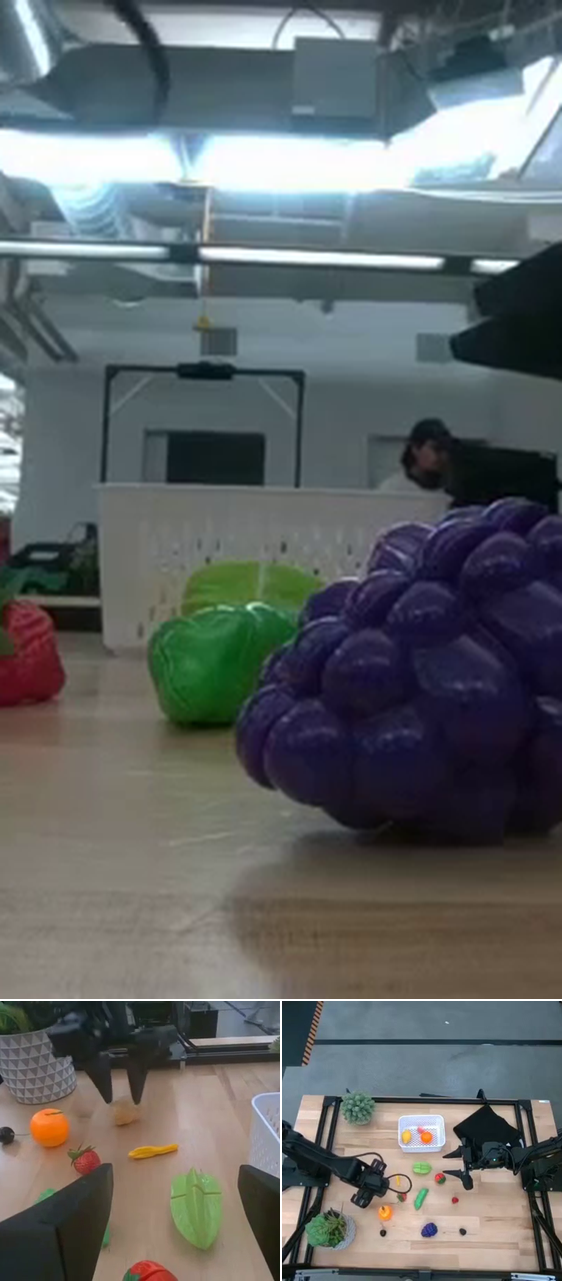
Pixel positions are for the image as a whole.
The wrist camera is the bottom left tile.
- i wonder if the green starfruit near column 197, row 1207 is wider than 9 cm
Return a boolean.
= False
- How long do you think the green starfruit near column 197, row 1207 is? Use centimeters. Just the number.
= 7.4
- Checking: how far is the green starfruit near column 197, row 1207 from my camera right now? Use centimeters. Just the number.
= 23.0
